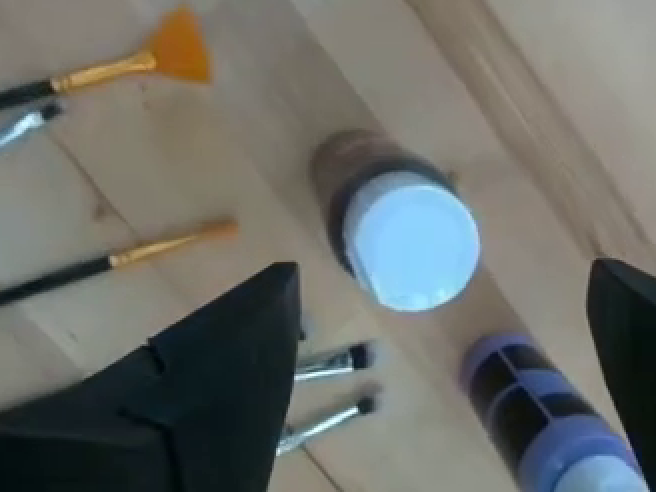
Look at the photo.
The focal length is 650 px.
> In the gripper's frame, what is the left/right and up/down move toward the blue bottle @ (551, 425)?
Slide 34 millimetres right and 76 millimetres down.
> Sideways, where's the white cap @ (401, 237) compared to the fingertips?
10 millimetres left.
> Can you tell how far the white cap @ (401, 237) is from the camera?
Its depth is about 132 millimetres.
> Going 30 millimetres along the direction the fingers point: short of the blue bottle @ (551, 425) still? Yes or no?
Yes.
